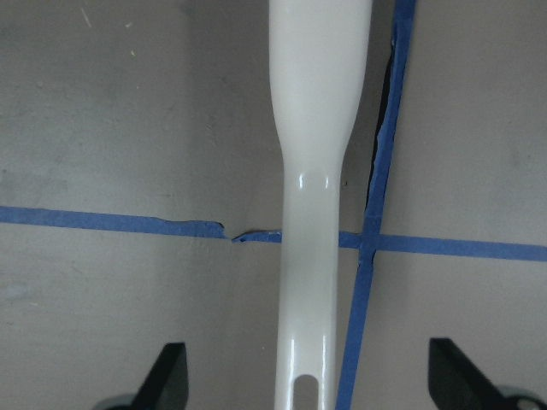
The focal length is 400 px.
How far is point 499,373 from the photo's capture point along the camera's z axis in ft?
0.841

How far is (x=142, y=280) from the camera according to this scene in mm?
237

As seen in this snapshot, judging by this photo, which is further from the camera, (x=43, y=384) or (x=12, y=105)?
(x=43, y=384)

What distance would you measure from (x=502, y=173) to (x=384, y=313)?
0.105 m

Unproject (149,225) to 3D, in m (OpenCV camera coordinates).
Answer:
(-0.071, 0.011, 0.226)

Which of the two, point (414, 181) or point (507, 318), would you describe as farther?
point (507, 318)

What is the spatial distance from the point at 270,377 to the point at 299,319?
125 mm

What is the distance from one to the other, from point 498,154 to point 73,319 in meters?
0.266

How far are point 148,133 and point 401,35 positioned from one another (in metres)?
0.139

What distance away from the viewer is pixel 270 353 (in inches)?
9.94

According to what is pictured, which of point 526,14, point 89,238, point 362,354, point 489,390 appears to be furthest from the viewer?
point 362,354

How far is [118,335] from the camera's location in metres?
0.248

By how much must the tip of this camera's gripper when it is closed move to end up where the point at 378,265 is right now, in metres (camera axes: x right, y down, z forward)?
(0.049, -0.023, 0.073)

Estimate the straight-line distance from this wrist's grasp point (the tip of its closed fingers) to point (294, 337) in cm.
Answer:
1.0

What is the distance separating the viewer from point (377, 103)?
206 millimetres

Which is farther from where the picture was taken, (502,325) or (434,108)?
(502,325)

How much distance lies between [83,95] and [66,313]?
133mm

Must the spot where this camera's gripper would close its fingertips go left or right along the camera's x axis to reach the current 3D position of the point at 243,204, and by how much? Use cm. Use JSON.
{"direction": "left", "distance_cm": 3.0}

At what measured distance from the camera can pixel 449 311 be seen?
0.243 meters

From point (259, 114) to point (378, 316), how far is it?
141mm

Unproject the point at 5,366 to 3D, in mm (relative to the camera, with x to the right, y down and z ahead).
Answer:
(-174, 103, 255)

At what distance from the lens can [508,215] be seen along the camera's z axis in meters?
0.224

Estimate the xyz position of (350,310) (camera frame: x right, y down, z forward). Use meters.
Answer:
(0.047, 0.064, 0.242)

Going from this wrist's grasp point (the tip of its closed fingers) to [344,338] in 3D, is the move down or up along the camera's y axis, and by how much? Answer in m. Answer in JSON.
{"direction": "down", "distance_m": 0.025}

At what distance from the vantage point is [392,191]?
0.220 m

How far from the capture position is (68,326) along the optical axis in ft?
0.808

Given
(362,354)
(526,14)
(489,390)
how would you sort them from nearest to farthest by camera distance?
(489,390), (526,14), (362,354)
